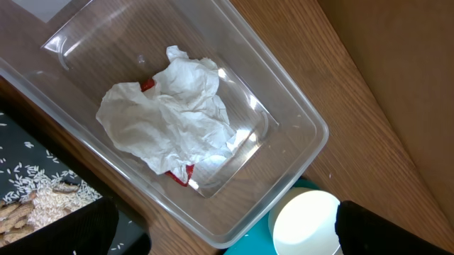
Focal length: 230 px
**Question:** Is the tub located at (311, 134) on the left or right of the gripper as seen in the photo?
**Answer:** Confirmed: right.

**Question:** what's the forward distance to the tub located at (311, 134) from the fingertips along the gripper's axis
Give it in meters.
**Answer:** 0.172 meters.

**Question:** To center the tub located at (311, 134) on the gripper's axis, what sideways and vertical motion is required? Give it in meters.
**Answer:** Shift 0.099 meters right and 0.055 meters down.

